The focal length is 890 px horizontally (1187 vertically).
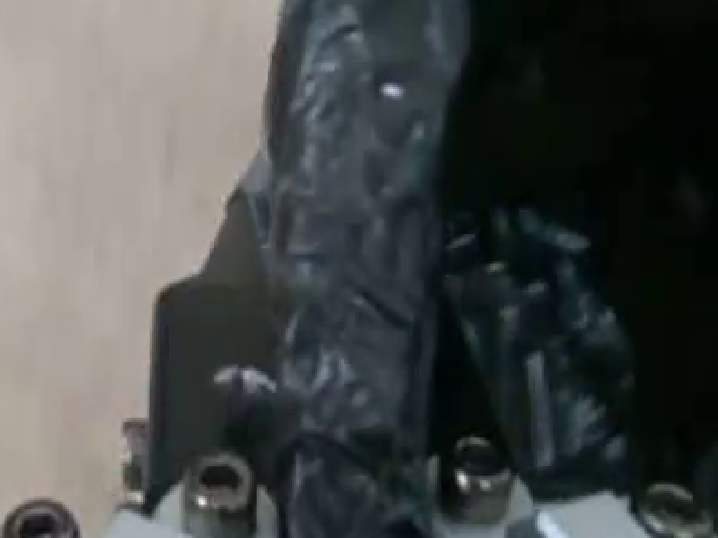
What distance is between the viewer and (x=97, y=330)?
37.9cm

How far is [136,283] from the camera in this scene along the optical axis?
0.391m

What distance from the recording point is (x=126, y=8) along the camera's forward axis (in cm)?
44.8

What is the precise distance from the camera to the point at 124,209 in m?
0.404

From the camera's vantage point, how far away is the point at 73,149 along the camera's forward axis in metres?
0.410

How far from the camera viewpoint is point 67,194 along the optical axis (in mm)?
401

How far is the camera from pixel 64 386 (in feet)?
1.200

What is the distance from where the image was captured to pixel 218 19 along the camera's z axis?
1.502ft
